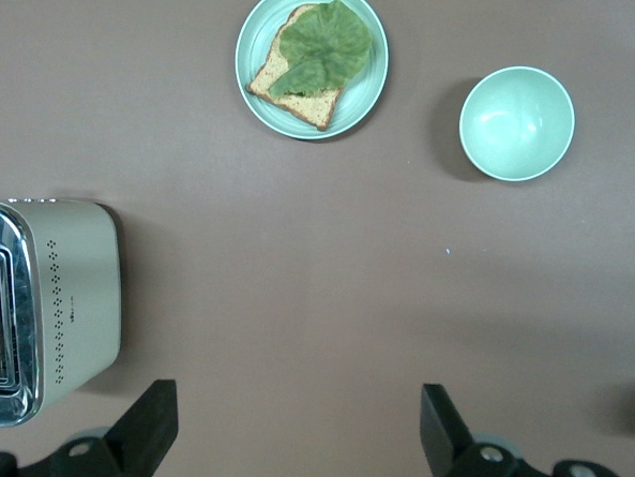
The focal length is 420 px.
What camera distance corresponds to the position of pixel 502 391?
0.579 metres

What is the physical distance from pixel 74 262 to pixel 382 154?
413mm

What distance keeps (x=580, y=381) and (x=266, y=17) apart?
25.93 inches

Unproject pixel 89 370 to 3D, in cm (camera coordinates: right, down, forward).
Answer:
(-30.0, 17.3, 54.4)

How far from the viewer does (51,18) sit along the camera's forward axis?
58.9 centimetres

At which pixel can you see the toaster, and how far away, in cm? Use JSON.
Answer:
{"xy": [46, 308], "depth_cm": 45.8}

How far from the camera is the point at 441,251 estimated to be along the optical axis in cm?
57.0

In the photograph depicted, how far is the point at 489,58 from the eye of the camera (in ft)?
1.781

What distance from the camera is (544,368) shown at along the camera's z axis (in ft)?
1.872

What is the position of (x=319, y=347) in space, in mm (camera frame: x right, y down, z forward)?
(3, 159, 598)

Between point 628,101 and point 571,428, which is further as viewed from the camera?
point 571,428

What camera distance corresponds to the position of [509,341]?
0.572m

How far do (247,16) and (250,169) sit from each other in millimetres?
196

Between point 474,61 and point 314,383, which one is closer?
point 474,61

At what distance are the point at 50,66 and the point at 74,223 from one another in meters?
0.249

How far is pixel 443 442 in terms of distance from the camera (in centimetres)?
11.7

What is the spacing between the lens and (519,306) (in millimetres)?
567

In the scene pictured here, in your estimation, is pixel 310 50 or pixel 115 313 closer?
pixel 310 50
